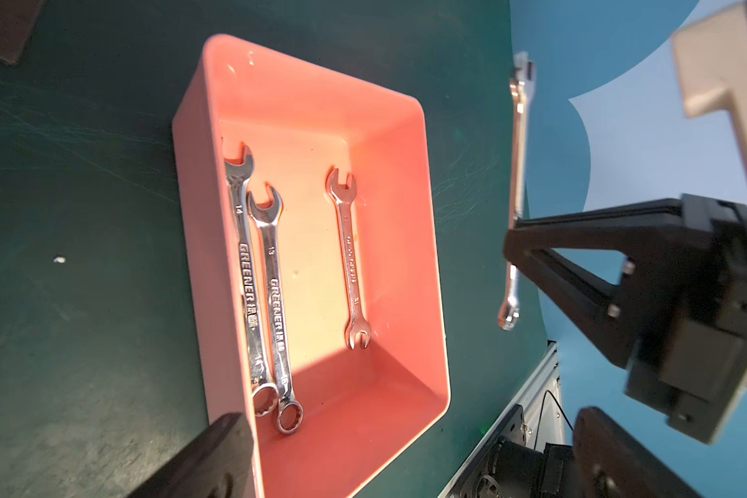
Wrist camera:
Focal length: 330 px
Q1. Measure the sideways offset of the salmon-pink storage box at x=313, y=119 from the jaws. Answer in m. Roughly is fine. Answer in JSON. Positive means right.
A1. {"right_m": -0.08}

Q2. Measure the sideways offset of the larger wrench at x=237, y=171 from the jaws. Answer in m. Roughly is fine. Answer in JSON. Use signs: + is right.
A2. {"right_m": -0.12}

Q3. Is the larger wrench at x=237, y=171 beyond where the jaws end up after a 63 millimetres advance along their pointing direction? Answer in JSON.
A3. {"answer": true}

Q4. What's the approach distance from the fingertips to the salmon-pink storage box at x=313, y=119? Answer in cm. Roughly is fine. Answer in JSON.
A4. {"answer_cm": 20}

